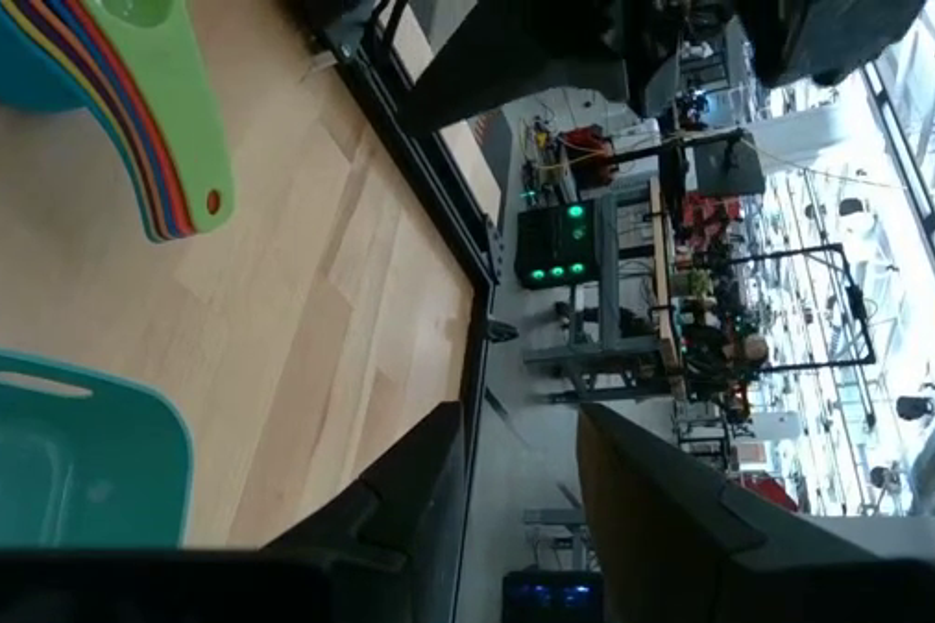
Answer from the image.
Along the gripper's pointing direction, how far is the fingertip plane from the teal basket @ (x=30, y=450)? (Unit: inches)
4.1 in
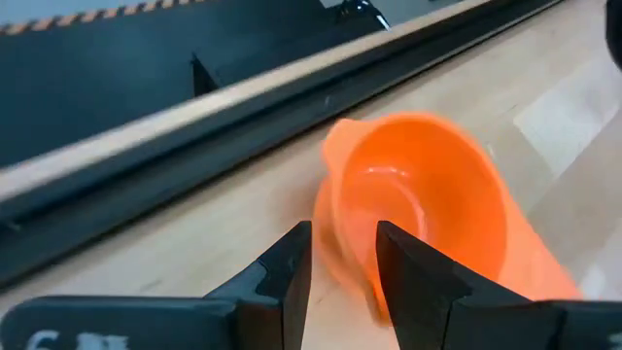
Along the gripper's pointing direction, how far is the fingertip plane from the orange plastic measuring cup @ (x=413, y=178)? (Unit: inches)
1.4 in
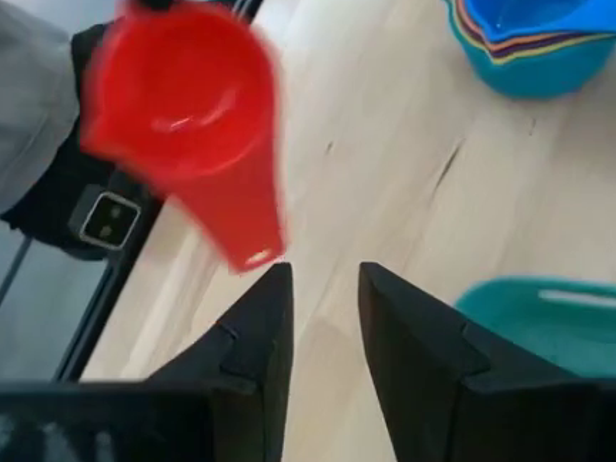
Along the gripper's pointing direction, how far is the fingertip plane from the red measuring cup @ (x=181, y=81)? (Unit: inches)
2.5 in
